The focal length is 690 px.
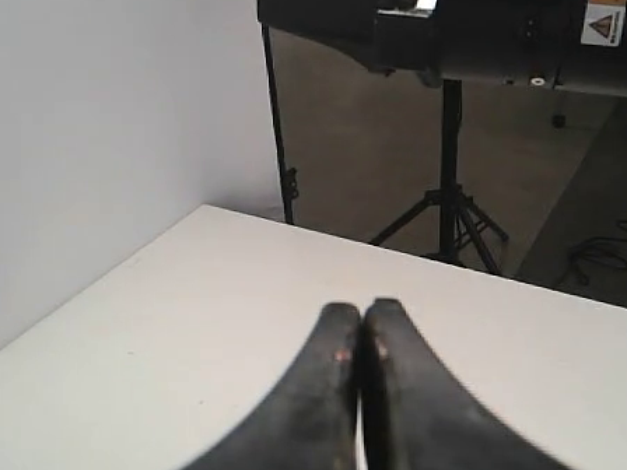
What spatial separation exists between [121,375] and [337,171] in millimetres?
1950

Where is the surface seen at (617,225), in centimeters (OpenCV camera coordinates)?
(98.1, -2.9, 218.1)

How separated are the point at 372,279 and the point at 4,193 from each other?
37.3 centimetres

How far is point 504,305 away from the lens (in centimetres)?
69.5

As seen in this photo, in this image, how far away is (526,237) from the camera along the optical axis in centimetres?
217.0

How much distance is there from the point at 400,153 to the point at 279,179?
167.3cm

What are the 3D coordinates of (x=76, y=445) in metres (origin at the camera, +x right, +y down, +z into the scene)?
(-0.196, 0.174, 0.602)

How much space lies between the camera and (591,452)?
0.538 meters

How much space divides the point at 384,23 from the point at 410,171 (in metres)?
2.240

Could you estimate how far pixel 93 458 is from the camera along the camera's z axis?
0.589 meters

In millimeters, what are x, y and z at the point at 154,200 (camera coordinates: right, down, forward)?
(-189, -41, 834)

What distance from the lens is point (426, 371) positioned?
0.315 feet

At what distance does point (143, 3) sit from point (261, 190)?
0.346 metres

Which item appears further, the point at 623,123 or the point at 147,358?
the point at 623,123

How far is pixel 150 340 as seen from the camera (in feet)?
2.314

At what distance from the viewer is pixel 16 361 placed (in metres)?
0.700

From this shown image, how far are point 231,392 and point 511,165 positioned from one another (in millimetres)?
2145

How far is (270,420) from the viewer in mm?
85

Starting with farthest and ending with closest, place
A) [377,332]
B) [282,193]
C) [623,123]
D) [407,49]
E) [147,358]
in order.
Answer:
[623,123] > [282,193] > [147,358] > [407,49] > [377,332]

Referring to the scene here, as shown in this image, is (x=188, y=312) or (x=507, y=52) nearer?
(x=507, y=52)

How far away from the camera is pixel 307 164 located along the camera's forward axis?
262.8cm

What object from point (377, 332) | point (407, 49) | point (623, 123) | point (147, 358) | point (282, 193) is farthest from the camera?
point (623, 123)

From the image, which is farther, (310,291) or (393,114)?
(393,114)
